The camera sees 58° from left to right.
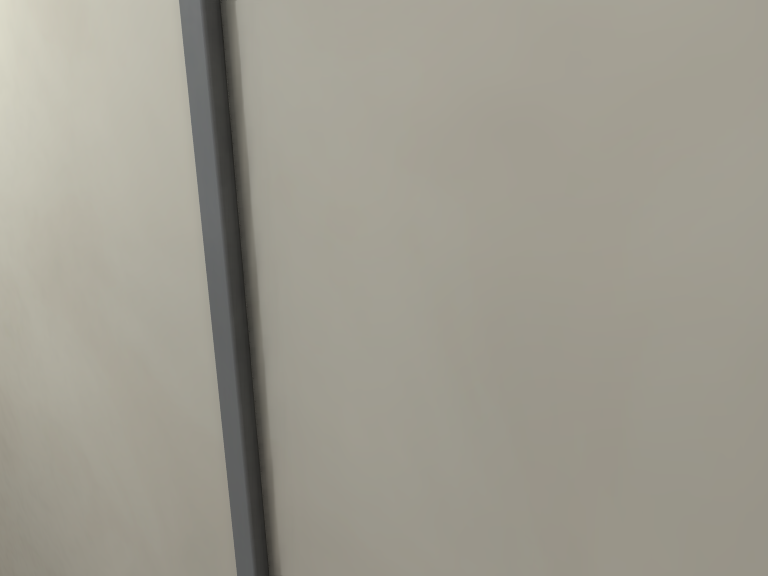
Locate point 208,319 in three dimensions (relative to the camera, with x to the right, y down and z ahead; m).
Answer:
(-0.146, 0.026, 0.580)

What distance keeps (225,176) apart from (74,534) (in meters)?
0.69

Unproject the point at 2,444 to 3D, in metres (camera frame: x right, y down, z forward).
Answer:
(-0.602, 0.247, 1.102)

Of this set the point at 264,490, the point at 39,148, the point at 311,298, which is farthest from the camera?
the point at 39,148

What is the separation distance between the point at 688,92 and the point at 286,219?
0.902 feet

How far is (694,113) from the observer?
0.28 m

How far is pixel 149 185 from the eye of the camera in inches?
23.45

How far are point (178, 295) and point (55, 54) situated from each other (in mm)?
269

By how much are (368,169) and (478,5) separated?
11.5 cm

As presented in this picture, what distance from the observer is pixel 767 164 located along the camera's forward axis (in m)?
0.27

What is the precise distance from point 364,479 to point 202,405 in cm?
20.3

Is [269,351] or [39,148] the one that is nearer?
[269,351]

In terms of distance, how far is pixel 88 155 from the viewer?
66.2 cm

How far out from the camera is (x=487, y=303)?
376 millimetres

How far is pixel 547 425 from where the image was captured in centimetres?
36.7

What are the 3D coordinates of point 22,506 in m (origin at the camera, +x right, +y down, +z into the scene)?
(-0.572, 0.346, 1.105)

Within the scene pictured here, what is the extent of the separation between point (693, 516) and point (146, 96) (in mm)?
490

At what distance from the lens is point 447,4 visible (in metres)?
0.35

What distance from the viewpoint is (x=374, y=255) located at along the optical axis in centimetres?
42.7

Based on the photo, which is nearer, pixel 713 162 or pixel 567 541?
pixel 713 162

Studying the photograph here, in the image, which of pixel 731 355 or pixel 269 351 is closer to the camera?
pixel 731 355

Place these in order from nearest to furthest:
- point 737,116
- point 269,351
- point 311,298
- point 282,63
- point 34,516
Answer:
point 737,116
point 282,63
point 311,298
point 269,351
point 34,516

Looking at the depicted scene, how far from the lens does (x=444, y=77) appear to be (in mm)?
361
